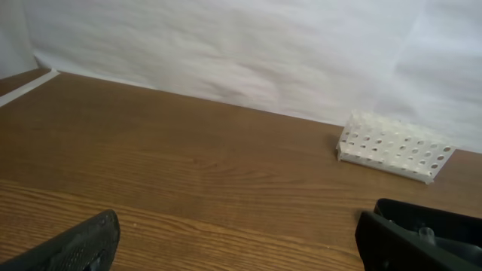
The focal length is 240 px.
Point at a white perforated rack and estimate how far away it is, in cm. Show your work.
Position in the image: (395, 147)
Edges: (343, 133), (445, 160)
Size in the image = √((445 − 343)² + (160 − 133)²) = 106 px
Real size ≈ 18.7 cm
Depth = focal length × real size ÷ size in the image = 240 × 18.7 ÷ 106 = 42.3 cm
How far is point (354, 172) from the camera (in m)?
0.462
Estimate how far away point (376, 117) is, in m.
0.472
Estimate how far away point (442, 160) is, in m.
0.444
